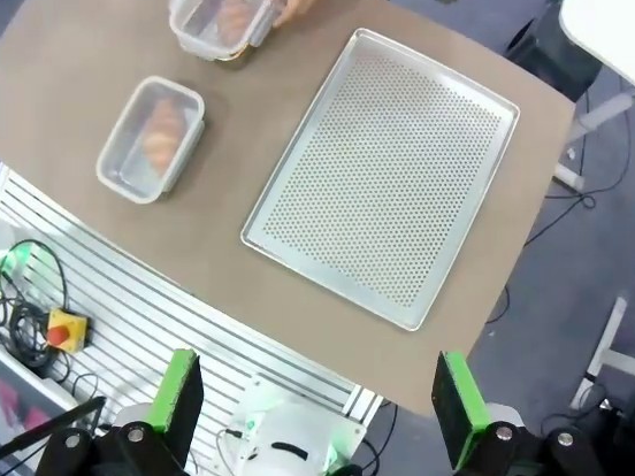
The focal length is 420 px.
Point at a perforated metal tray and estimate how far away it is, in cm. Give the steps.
Pixel: (366, 208)
Opposite edges: (297, 130), (472, 222)
Size in the image = sqrt((472 - 297)^2 + (222 - 130)^2) = 198 px
Actual size: about 30.8 cm
Depth = focal length * actual size / size in the image = 420 * 30.8 / 198 = 65.3 cm
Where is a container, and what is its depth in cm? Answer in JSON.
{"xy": [153, 138], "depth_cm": 60.8}
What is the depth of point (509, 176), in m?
0.623
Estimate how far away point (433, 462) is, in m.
1.423
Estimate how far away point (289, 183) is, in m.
0.640
